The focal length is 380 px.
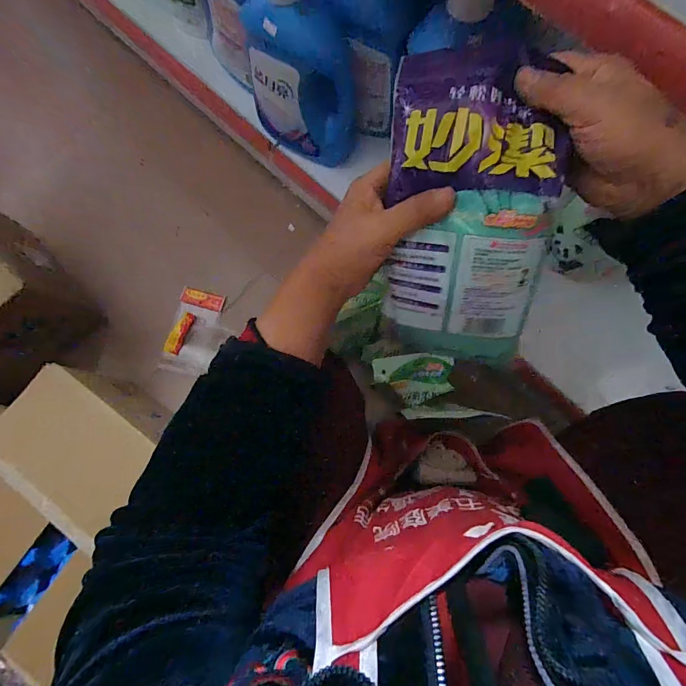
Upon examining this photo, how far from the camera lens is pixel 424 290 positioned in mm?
306

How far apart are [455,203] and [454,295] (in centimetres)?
6.9

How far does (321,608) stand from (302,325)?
0.182 meters

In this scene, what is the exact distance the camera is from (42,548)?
1.790 ft

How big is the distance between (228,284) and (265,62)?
0.526 metres

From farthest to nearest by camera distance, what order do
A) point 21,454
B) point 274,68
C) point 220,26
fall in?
point 220,26
point 274,68
point 21,454

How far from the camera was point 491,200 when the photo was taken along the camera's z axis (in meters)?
0.262

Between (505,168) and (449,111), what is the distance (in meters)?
0.054

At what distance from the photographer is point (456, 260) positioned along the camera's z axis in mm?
284

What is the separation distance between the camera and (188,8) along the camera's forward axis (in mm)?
745

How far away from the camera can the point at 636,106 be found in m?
0.213

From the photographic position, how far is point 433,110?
10.12 inches

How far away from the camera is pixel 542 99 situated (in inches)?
9.67

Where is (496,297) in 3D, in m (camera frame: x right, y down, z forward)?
(0.119, -0.035, 0.291)

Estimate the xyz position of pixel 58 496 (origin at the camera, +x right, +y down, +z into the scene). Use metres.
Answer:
(-0.406, 0.219, 0.537)

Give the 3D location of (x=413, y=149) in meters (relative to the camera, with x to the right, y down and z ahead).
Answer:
(0.050, -0.135, 0.264)

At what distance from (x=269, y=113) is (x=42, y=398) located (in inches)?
23.81

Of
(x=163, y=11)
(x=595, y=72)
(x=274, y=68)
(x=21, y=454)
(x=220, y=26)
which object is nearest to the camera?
(x=595, y=72)

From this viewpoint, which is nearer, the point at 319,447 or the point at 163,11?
the point at 319,447

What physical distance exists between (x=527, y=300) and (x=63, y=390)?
64.1 cm

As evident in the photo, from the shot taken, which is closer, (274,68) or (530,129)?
(530,129)

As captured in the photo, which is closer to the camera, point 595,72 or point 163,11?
point 595,72

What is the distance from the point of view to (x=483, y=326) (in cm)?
31.3
